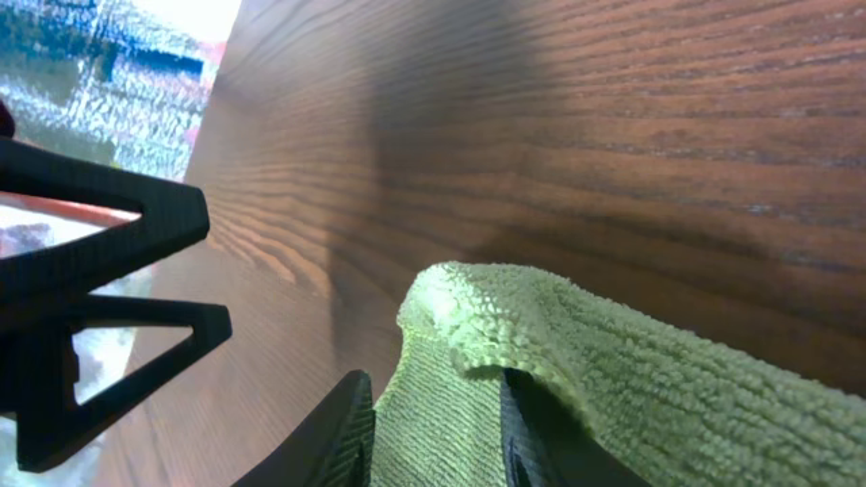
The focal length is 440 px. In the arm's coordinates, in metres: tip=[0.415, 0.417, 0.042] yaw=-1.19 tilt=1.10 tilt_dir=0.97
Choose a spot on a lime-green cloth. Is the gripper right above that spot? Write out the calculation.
Lime-green cloth: at (708, 418)
Going straight down, the gripper lands at: (556, 409)
Error right in the image ≈ 0.042 m
Error up in the image ≈ -0.003 m
Image right, in the arm's axes = (cos(yaw), sin(yaw)) = (cos(-1.19), sin(-1.19)) = (0.372, -0.928)
Image up, in the arm's axes = (-sin(yaw), cos(yaw)) = (0.928, 0.372)
Move = error right × image right + error up × image up = 0.042 × (0.372, -0.928) + (-0.003) × (0.928, 0.372) = (0.013, -0.040) m
Target = tip + move = (0.415, 0.417) + (0.013, -0.040) = (0.428, 0.377) m
Distance to move = √(0.013² + (-0.040)²) = 0.042 m
Lined up (within 0.02 m)? 0.042 ≥ 0.02, so no
